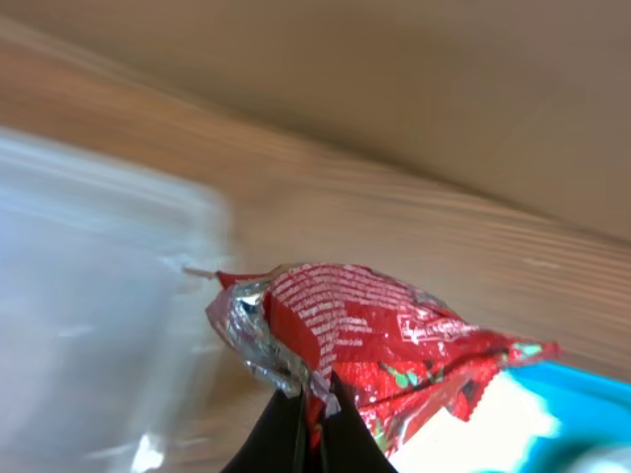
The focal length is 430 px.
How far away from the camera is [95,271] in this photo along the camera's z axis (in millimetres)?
332

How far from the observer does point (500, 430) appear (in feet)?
1.035

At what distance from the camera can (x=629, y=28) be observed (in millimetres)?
213

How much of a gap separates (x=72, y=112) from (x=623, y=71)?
41.5 centimetres

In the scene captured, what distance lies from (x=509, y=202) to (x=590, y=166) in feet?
0.267

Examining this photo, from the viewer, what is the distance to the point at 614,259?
1.242 ft

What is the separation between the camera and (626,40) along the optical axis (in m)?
0.219

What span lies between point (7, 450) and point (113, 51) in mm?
324

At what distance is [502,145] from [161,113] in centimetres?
29.3

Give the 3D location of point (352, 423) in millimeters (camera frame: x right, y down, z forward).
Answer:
(6, 30, 68)

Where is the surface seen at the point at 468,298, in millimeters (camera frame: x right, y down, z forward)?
(127, 52, 355)

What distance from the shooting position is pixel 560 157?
31.3cm

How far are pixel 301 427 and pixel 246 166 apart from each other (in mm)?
329

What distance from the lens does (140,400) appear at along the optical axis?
303 millimetres

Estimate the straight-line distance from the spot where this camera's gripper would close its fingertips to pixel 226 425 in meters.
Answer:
0.242

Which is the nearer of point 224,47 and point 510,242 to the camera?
point 224,47

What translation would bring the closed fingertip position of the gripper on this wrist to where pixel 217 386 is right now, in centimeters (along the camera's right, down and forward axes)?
(-7.1, 7.7, 21.8)

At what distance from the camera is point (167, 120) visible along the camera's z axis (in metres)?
0.386

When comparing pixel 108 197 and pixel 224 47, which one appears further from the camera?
pixel 108 197

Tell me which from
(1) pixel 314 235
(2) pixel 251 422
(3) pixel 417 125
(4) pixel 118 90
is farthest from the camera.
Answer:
(4) pixel 118 90

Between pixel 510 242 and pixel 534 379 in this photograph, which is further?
pixel 510 242

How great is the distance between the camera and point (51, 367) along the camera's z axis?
0.305 metres

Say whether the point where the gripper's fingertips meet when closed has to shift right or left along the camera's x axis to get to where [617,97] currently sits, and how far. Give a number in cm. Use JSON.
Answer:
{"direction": "right", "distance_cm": 18.0}

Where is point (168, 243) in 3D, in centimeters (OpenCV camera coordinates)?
(-11.9, 0.6, 34.7)

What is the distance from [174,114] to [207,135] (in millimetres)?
38

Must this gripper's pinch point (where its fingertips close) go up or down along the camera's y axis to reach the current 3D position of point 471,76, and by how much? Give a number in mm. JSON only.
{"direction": "up", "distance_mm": 136}

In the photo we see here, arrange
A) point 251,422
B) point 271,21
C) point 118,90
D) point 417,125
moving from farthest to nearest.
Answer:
point 118,90 > point 417,125 > point 251,422 > point 271,21
